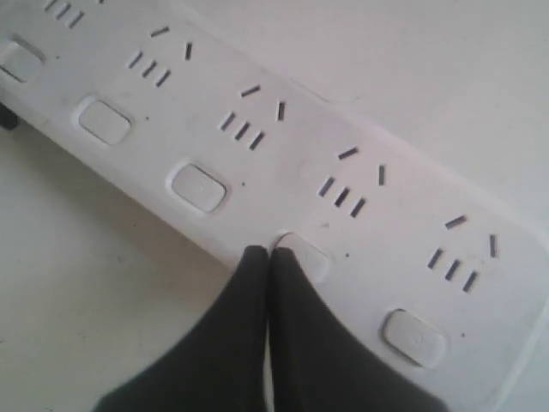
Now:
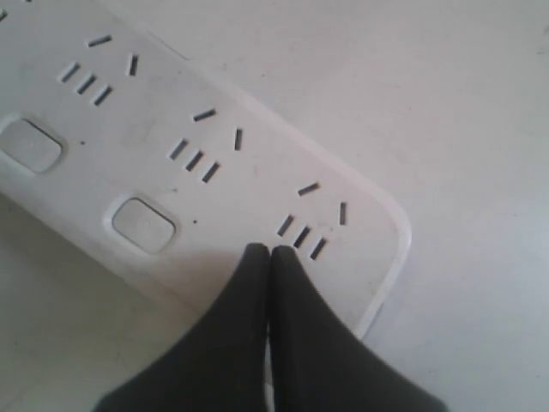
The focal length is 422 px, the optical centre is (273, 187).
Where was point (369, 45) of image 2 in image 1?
[458, 90]
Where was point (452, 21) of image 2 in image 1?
[543, 63]
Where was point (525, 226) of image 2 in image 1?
out of view
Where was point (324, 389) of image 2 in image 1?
on the gripper
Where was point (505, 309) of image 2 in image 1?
out of view
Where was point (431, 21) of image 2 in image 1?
[520, 63]
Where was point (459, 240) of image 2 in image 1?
out of view
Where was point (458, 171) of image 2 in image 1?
out of view
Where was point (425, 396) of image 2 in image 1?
on the gripper
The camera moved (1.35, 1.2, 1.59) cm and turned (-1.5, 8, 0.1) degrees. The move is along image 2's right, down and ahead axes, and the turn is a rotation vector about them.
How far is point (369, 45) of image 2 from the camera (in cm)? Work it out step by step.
In image 1: (458, 90)
Lens distortion: small
Without the rotation = (458, 90) rotated by (1.5, -8, -0.1) degrees = (392, 83)
Disparity in y = 83 - 45 = 38 px
Pixels from centre = 83 - 187 = -104 px
Depth = (focal length * move down - pixels from centre * move ahead) / disparity = (422 * 1.2 - (-104) * 1.59) / 38 = (506.4 - (-165.36)) / 38 = 671.76 / 38 = 17.7 cm
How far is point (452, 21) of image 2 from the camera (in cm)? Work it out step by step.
In image 1: (543, 63)
Lens distortion: small
Without the rotation = (543, 63) rotated by (1.5, -8, -0.1) degrees = (468, 60)
Disparity in y = 60 - 21 = 39 px
Pixels from centre = 60 - 187 = -127 px
Depth = (focal length * move down - pixels from centre * move ahead) / disparity = (422 * 1.2 - (-127) * 1.59) / 39 = (506.4 - (-201.93)) / 39 = 708.33 / 39 = 18.2 cm
